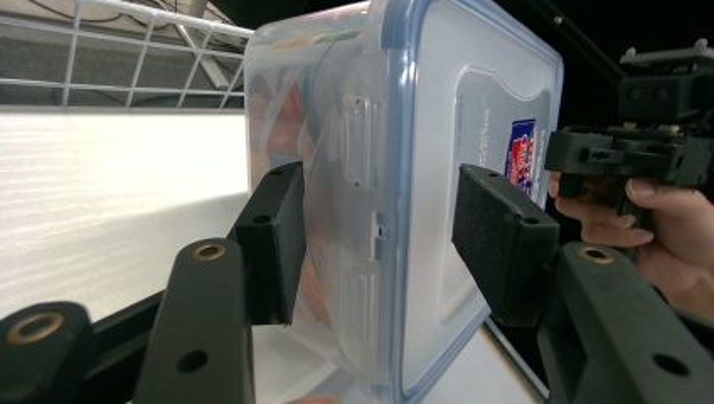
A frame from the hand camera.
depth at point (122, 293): 12 inches
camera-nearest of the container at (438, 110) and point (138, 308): point (138, 308)
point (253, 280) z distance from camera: 3 inches
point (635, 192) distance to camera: 9 inches
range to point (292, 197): 4 inches
